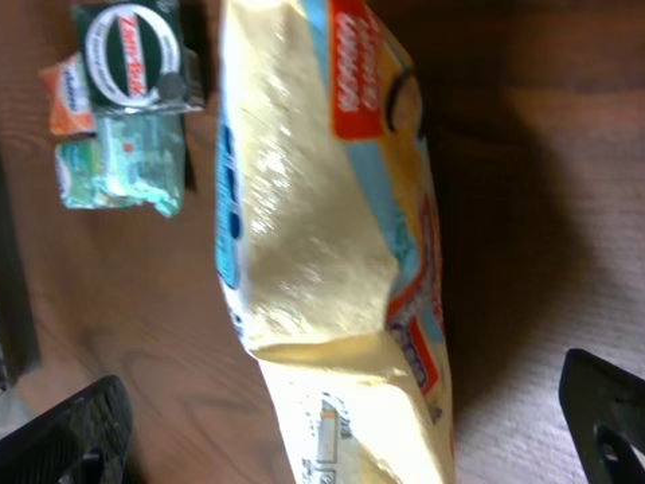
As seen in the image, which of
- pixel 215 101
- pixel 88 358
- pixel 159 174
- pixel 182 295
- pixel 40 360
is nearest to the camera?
pixel 215 101

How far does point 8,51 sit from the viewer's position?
0.457 m

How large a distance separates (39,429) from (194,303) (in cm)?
26.8

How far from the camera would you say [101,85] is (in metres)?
0.254

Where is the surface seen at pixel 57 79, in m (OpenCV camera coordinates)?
(-0.199, -0.121, 0.327)

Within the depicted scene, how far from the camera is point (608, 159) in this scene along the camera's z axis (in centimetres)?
14.3

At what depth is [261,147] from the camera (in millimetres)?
120

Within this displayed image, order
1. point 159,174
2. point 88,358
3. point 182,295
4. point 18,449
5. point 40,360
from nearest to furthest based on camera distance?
point 18,449 → point 159,174 → point 182,295 → point 88,358 → point 40,360

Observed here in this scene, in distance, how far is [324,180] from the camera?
0.120m

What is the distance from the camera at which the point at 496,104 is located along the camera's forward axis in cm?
16.2

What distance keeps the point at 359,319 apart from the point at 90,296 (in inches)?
16.39

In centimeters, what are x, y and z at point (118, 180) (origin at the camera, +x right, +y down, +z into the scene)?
(-13.3, -4.0, 28.6)

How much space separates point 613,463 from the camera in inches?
3.31

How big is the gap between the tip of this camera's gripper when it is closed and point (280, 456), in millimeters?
240

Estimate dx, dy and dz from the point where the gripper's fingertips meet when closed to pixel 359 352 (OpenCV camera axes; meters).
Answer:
(0.009, -0.002, 0.033)

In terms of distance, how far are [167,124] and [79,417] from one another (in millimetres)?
240

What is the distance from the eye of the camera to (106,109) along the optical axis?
256 mm

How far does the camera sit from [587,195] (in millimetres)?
150

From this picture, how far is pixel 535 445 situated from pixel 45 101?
487mm

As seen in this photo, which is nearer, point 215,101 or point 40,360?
point 215,101

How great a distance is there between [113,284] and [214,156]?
0.687ft

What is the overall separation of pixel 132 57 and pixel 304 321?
0.205 meters

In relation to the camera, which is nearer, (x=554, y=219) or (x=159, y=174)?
(x=554, y=219)

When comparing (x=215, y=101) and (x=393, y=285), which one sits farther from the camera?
(x=215, y=101)

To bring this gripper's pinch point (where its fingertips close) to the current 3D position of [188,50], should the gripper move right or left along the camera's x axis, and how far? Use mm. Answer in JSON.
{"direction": "left", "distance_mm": 78}

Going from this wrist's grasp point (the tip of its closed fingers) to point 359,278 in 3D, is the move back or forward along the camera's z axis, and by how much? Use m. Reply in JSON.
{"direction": "forward", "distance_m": 0.030}

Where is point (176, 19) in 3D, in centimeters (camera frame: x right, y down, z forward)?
(-8.1, -12.4, 24.3)
